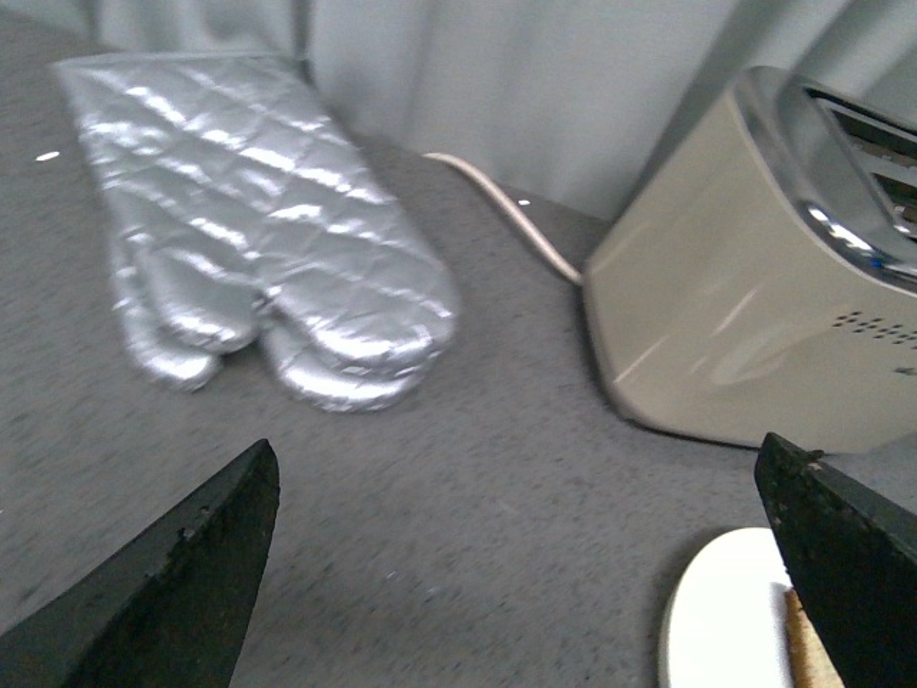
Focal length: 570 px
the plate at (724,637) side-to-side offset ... Right: 13.0 cm.
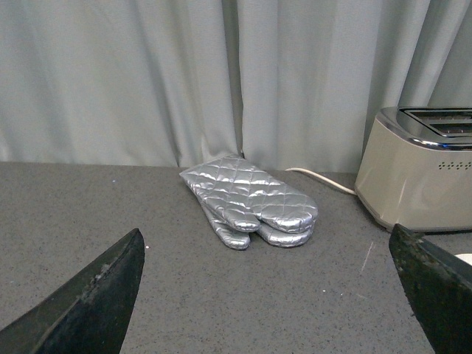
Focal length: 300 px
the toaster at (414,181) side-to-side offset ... Right: 26.6 cm.
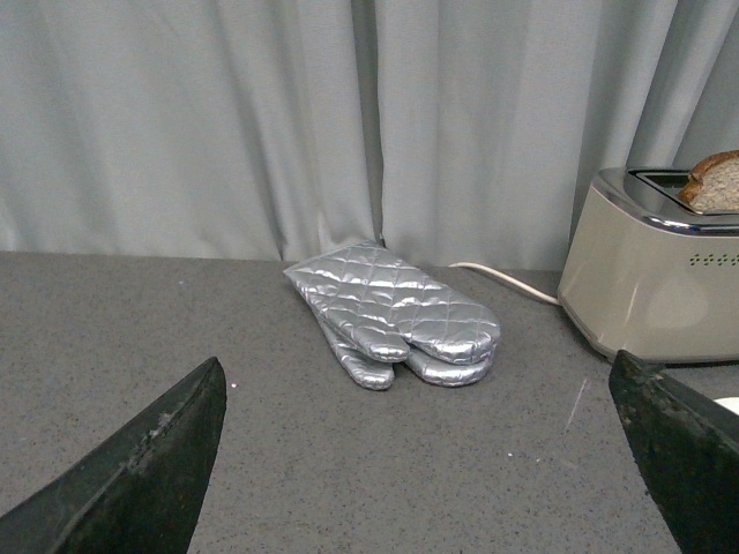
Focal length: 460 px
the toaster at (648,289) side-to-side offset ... Right: 26.8 cm.
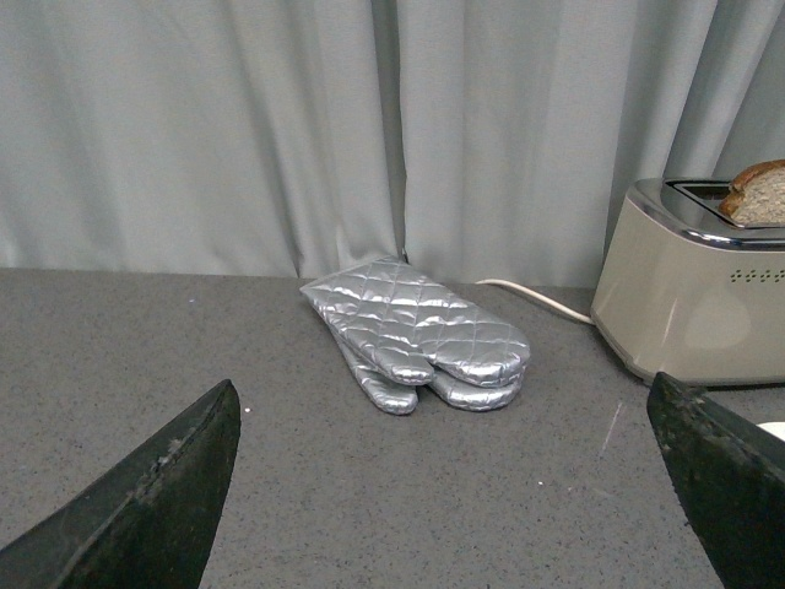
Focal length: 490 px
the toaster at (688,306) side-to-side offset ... Right: 26.8 cm.
